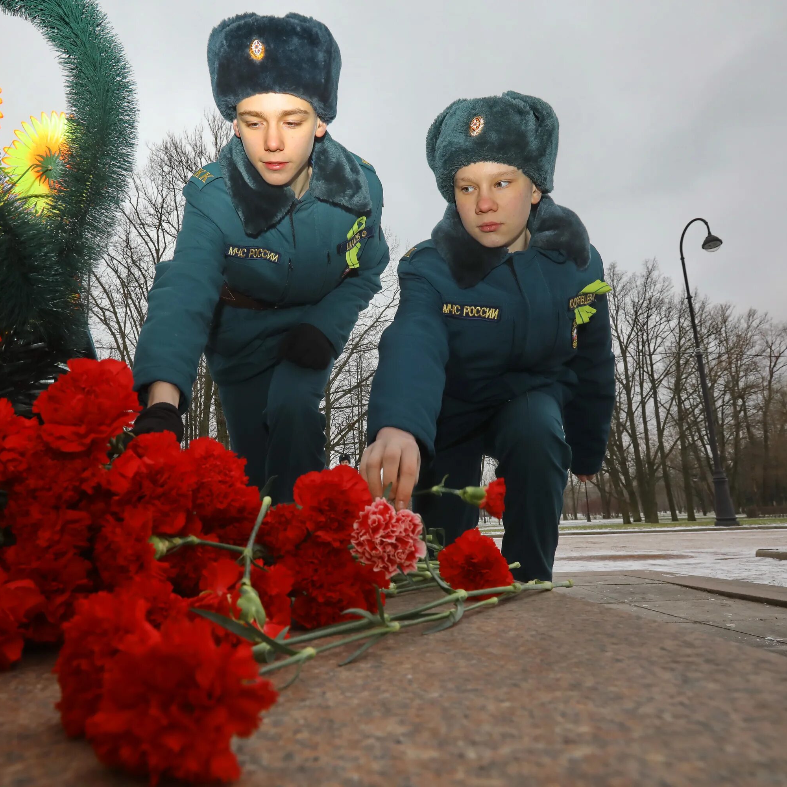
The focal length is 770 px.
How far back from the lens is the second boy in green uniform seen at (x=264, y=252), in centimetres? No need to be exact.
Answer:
136 centimetres.
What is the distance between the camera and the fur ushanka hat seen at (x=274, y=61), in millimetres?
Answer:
1387 millimetres.
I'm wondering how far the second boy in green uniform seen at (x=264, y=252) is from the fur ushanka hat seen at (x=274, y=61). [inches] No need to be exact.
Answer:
14 inches.
